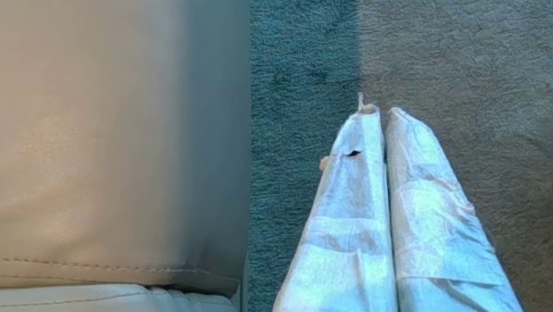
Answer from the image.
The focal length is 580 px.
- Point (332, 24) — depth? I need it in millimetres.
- That's 738 mm.
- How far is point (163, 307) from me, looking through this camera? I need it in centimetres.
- Point (163, 307) sits about 26.1 cm away.
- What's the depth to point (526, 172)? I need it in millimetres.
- Roughly 658 mm from the viewpoint.
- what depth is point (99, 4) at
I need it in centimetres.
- Estimated at 27.8 cm.
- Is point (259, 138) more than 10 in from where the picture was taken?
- Yes
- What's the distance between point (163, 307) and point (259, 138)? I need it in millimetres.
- I'd say 453 mm.
